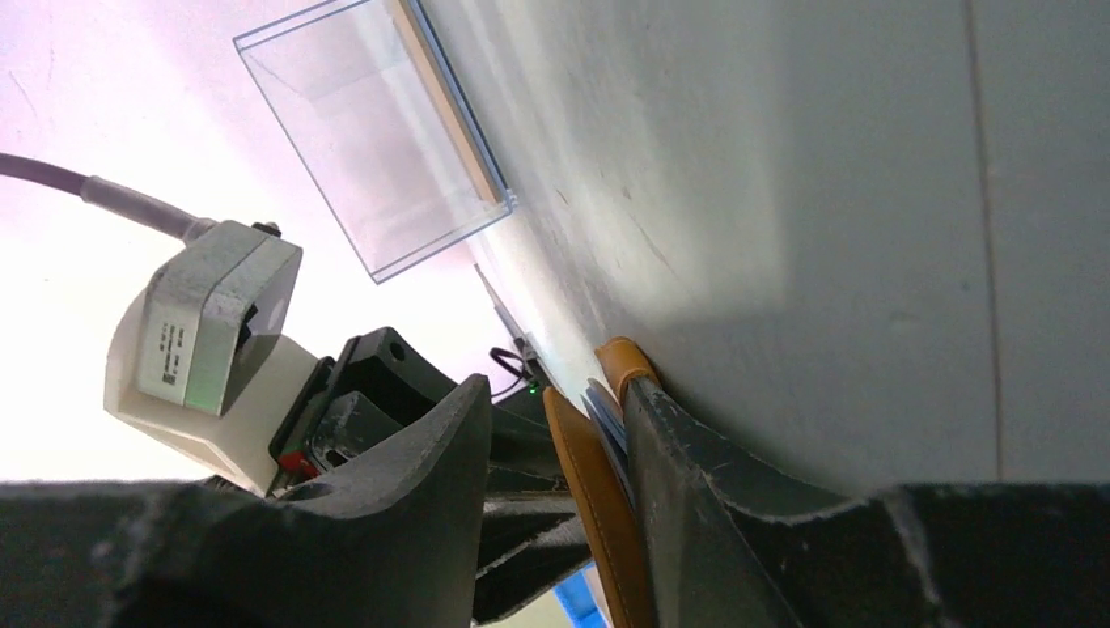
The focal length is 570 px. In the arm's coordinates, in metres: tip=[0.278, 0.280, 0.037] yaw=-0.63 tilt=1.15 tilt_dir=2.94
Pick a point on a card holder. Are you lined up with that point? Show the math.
Card holder: pixel (594, 512)
Going straight down, the gripper lands at: (640, 340)
Offset right in the picture: about 0.034 m (as if seen from straight overhead; perspective puts the point's pixel left of the landing spot)
Offset up in the picture: about -0.004 m
Picture right, in the arm's axes = (cos(yaw), sin(yaw)) = (cos(-0.63), sin(-0.63)) = (0.808, -0.589)
Picture up, in the arm's axes = (-sin(yaw), cos(yaw)) = (0.589, 0.808)
Move = offset right * picture right + offset up * picture up = 0.034 * (0.808, -0.589) + (-0.004) * (0.589, 0.808) = (0.025, -0.023) m
Target = tip + move = (0.278, 0.280) + (0.025, -0.023) = (0.303, 0.257) m
Length of the move = sqrt(0.025^2 + (-0.023)^2) = 0.034 m
Lined up (within 0.02 m)? 0.034 >= 0.02, so no
